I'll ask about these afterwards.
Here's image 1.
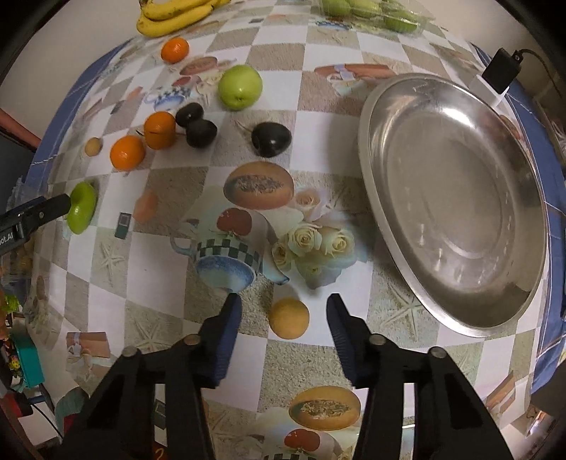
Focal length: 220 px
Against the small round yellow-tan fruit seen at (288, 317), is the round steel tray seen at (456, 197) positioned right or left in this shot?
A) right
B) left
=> A
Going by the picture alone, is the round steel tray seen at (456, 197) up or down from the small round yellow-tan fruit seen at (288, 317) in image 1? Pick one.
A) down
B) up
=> B
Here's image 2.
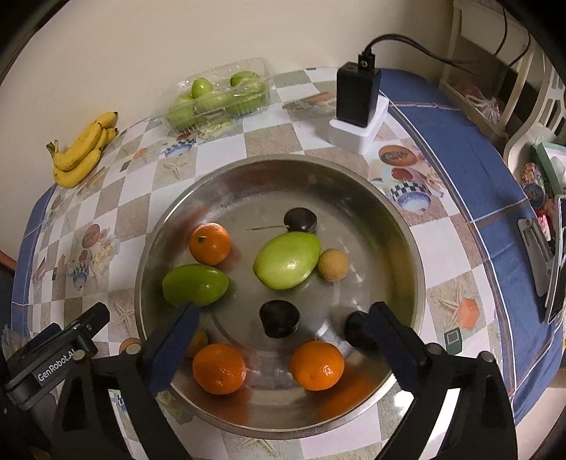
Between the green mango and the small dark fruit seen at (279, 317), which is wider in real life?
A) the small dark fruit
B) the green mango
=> B
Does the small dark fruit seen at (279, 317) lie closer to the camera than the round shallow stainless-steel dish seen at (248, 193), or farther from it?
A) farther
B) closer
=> B
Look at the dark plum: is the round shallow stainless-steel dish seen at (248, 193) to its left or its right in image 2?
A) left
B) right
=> A
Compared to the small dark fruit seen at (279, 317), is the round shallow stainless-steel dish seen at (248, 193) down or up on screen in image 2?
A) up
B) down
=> A
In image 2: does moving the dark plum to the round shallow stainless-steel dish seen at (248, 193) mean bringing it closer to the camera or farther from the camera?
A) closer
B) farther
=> B
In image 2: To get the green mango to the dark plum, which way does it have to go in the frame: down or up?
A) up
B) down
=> B
